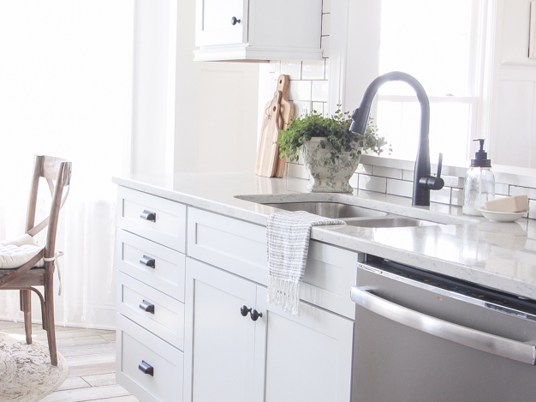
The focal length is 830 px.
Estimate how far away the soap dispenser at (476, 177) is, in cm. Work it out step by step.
Edge pixels: (482, 138), (476, 216)
Actual size ≈ 21.1 cm
Apparent size = sqrt((482 - 476)^2 + (216 - 138)^2) = 78 px
Depth = focal length * actual size / apparent size = 830 * 21.1 / 78 = 224.5 cm
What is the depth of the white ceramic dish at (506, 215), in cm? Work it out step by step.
Edge pixels: (482, 214), (526, 216)
Actual size ≈ 11.7 cm
Apparent size = sqrt((526 - 482)^2 + (216 - 214)^2) = 44 px
Depth = focal length * actual size / apparent size = 830 * 11.7 / 44 = 220.7 cm
